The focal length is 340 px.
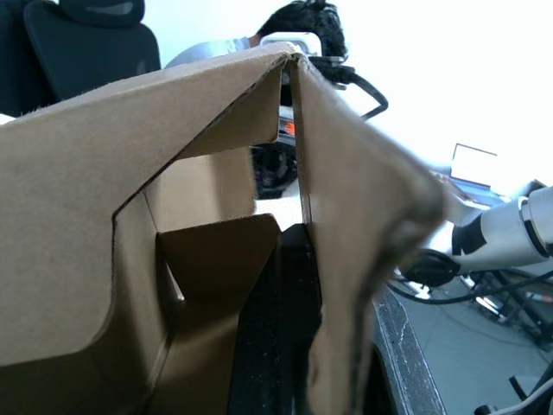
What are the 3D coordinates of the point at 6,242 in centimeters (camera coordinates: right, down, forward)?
(-5.8, 0.8, 7.1)

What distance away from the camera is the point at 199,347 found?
109 millimetres

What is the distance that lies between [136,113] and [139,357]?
0.237 ft

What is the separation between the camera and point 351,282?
0.06 meters

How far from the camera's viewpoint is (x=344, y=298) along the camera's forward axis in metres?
0.06

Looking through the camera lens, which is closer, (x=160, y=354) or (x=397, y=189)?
(x=397, y=189)

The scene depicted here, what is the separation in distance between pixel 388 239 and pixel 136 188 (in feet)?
0.14

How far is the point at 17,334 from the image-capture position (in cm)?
7.4

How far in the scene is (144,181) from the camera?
0.187 ft

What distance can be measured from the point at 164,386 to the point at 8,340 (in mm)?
41

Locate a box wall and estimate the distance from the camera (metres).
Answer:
(354, 225), 0.059 metres

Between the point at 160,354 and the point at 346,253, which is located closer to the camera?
the point at 346,253

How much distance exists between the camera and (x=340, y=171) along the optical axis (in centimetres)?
6.7

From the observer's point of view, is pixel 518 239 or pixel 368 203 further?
pixel 518 239

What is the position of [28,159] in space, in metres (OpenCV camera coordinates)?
(-0.049, -0.009, 0.067)

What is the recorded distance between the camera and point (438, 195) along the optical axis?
46 millimetres

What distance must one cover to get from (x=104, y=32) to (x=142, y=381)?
1.01 metres

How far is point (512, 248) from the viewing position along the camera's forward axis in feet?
1.03
